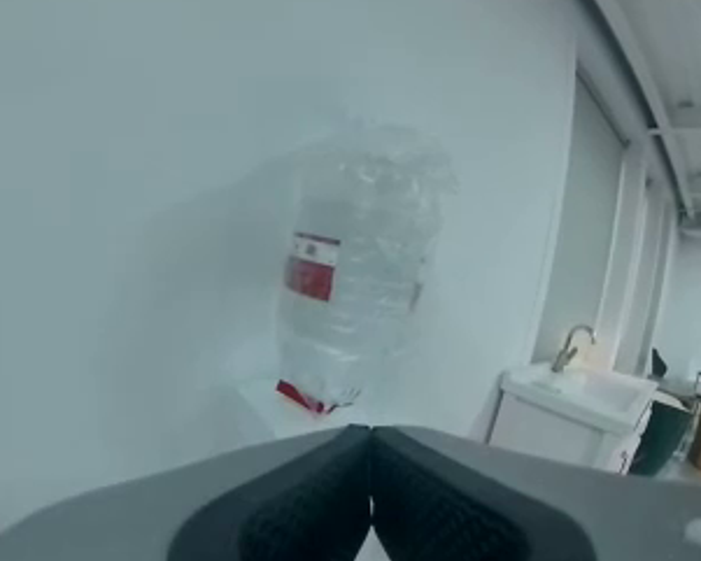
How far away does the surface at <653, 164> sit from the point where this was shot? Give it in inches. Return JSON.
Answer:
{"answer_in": 104.5}
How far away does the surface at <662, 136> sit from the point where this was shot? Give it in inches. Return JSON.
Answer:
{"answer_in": 95.6}
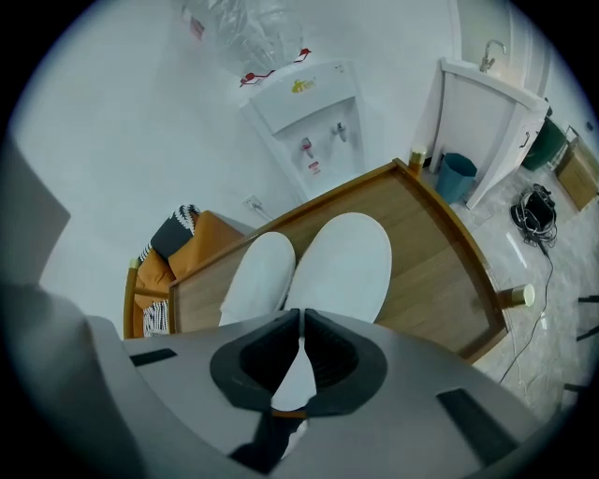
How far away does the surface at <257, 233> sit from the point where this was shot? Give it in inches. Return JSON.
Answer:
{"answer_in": 9.9}
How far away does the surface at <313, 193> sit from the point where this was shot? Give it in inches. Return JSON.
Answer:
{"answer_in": 20.3}
